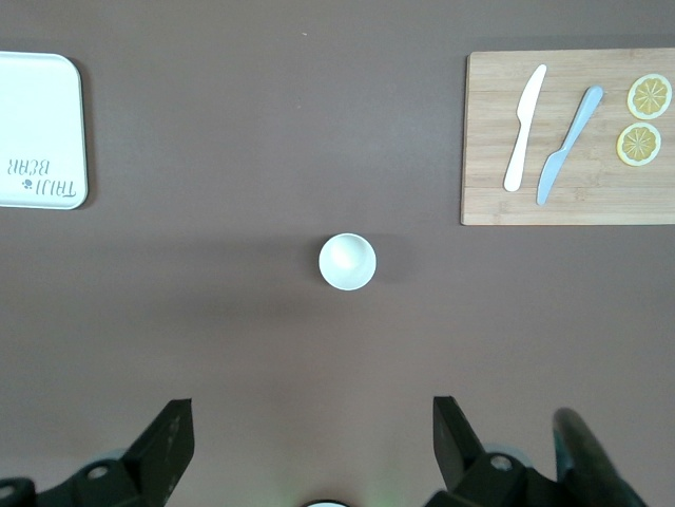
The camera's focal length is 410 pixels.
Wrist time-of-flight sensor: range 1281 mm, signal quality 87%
<question>The surface at (102, 124) — depth, in cm? No need to be exact.</question>
<answer>~60 cm</answer>
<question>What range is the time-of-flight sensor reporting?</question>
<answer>The sensor is reporting a range of 1281 mm.</answer>
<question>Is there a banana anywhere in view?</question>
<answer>No, there is no banana in view.</answer>
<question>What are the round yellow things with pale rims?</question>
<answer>Lemon slices</answer>
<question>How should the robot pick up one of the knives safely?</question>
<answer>Grip it by the handle and keep the blade pointed away from anyone nearby.</answer>
<question>What depth does the camera see the table seen at (311, 437) at, in cm? No need to be exact.</question>
<answer>~68 cm</answer>
